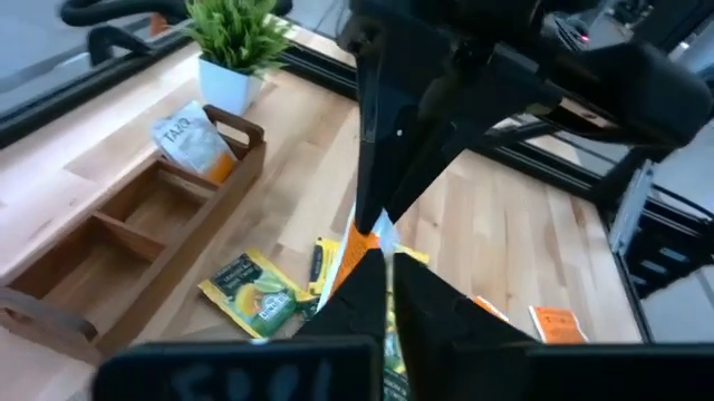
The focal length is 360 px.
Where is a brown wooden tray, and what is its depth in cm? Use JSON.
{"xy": [80, 302], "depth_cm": 27.1}
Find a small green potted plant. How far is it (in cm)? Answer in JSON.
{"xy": [239, 35], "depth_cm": 39.9}
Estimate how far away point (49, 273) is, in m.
0.259
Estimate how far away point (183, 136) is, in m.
0.345
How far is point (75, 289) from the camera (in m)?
0.275
